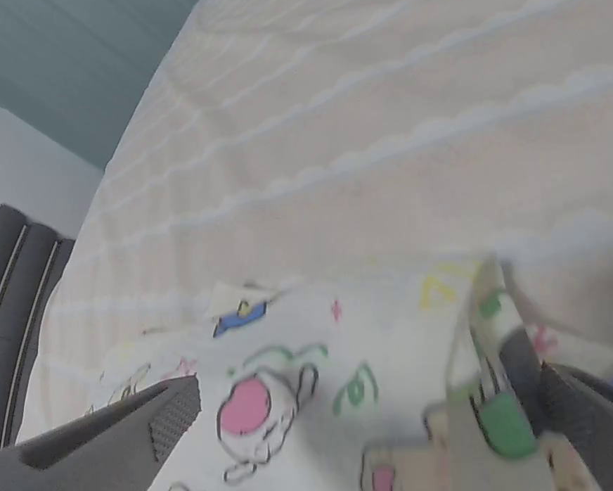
Depth check: is the spot at pixel [57, 124] in front of the spot at pixel [233, 415] from the camera's point of view?
Answer:
Nope
What is the depth value of the spot at pixel [566, 398]?
Answer:
That's 7 cm.
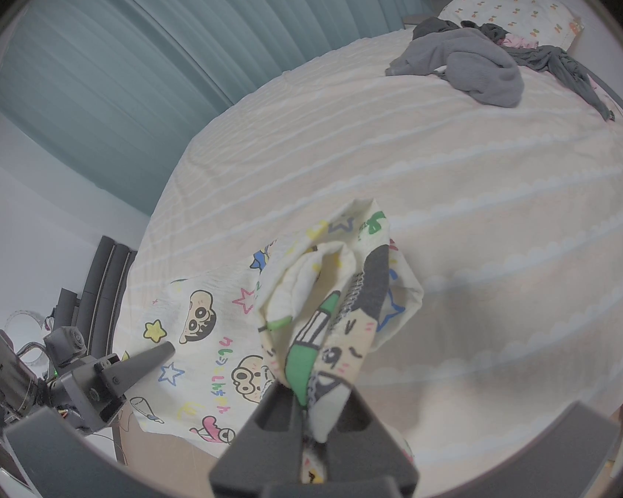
Depth check: is the spot at pixel [207, 308] in front of the spot at pixel [262, 127] from the camera's point of view?
Answer:
Yep
What is the depth value of the spot at pixel [157, 271]?
Answer:
That's 45 cm.
